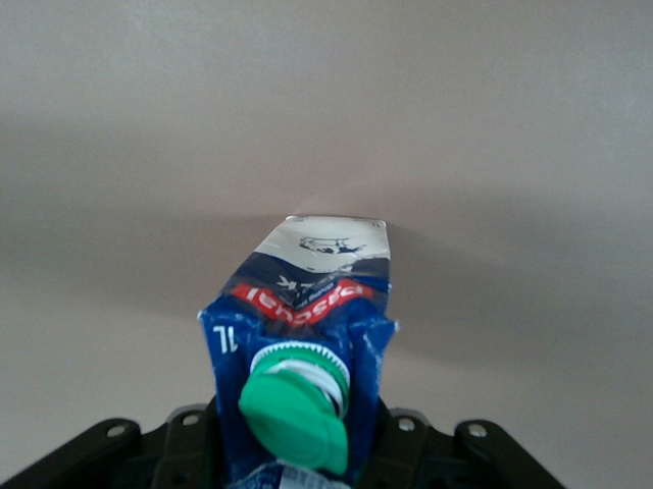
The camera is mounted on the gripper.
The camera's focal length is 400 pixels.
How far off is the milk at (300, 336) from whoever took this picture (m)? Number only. 0.13
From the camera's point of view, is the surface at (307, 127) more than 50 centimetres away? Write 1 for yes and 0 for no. 0
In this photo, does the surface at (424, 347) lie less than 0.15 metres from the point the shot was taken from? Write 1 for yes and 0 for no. 0
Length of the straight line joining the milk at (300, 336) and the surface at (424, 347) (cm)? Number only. 21
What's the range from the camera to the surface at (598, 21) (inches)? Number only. 9
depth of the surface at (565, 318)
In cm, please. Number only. 30
